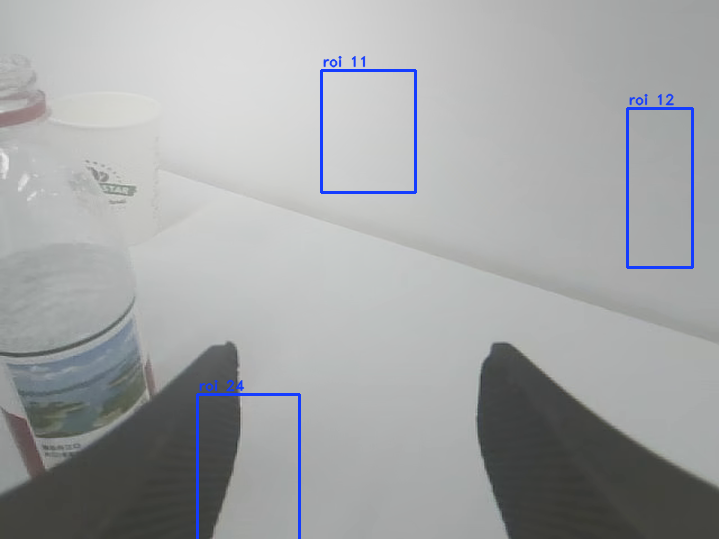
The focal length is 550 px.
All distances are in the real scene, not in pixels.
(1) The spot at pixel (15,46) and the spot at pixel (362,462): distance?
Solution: They're about 65.6 cm apart.
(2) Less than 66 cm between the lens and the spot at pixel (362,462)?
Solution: yes
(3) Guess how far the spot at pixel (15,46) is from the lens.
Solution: 66.8 cm or so.
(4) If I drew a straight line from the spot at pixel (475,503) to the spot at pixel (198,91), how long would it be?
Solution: I'd say 46.5 cm.
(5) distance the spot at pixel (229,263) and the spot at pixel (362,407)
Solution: Approximately 19.7 cm.
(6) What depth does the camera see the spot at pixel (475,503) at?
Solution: Estimated at 30.0 cm.
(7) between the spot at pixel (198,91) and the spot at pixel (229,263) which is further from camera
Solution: The spot at pixel (198,91), I'd say.
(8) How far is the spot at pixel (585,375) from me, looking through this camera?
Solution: Approximately 38.8 cm.
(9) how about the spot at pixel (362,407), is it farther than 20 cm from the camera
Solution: yes
